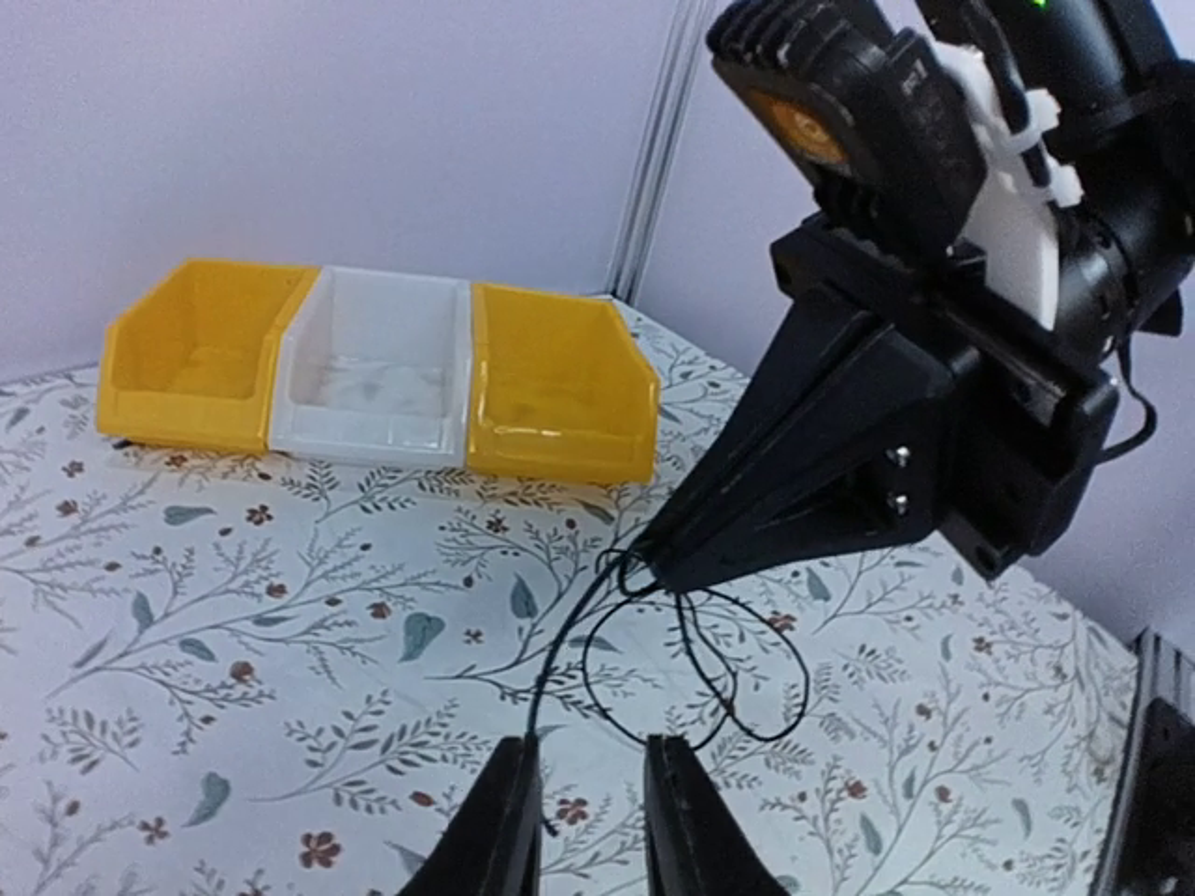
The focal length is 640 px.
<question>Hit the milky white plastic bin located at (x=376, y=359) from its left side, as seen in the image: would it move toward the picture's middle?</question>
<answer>yes</answer>
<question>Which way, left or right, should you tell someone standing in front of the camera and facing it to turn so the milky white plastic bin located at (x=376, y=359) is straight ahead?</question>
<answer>right</answer>
